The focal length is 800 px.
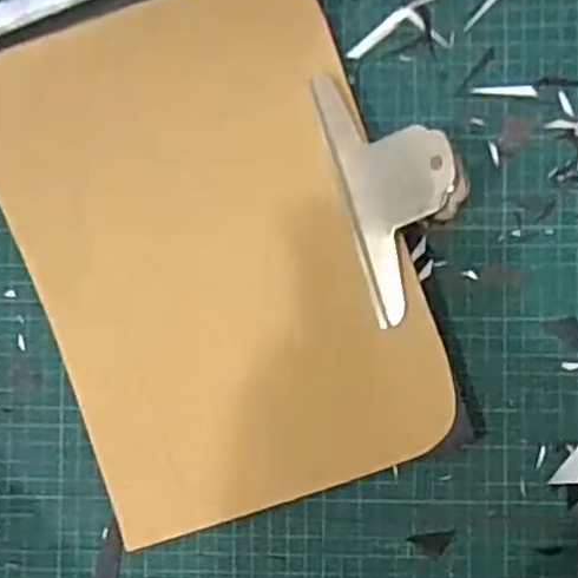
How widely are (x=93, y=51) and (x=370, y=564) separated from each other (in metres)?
0.310

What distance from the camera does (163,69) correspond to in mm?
442

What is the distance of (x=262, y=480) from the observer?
1.445 ft

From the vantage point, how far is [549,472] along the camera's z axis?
1.391 ft

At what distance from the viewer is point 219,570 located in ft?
1.442

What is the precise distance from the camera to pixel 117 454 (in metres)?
0.447

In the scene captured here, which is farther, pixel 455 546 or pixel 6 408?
pixel 6 408

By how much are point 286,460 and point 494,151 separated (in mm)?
208

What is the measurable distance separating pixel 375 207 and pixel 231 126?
0.295ft

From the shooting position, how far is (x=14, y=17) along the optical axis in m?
0.456

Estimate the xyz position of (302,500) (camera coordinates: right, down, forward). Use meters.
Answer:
(0.008, 0.119, 0.438)

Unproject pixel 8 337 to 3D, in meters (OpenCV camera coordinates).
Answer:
(-0.160, 0.030, 0.472)

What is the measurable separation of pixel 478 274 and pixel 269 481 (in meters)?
0.164

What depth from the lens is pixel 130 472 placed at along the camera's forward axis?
1.462 feet

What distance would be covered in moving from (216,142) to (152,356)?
122 mm

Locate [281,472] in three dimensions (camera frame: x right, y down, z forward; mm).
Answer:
(-4, 103, 440)

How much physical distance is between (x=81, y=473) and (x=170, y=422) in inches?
2.38

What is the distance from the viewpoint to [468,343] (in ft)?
1.439

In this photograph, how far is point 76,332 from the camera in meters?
0.451
